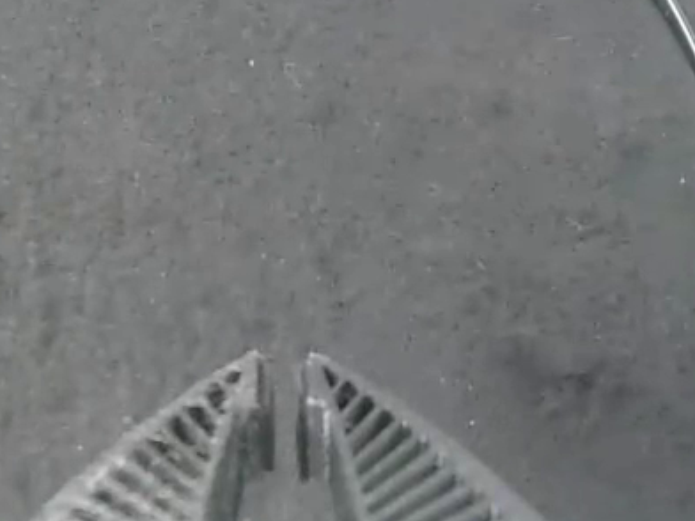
Input: Calculate the distance from the point at (222,505) to the point at (213,342). Give it in inches.
Output: About 4.2 inches, straight-line.
Input: I want to know how far the point at (50,224) is from the camera. Give it in inches.
Output: It's 8.8 inches away.
Input: Need depth of the point at (199,80) from the camera. Give it in inches.
Output: Approximately 9.3 inches.
